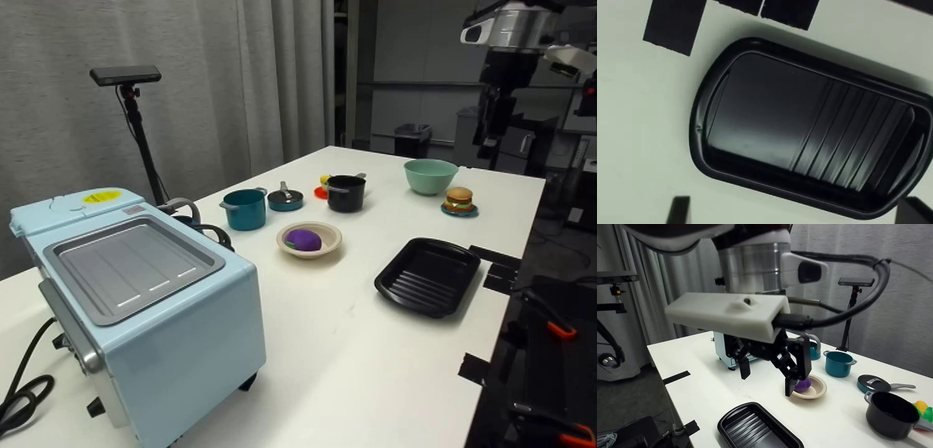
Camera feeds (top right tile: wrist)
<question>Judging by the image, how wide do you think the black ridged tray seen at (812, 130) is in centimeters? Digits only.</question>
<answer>15.5</answer>
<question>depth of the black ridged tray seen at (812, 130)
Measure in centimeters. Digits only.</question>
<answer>41.7</answer>
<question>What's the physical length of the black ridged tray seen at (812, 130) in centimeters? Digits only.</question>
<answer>26.0</answer>
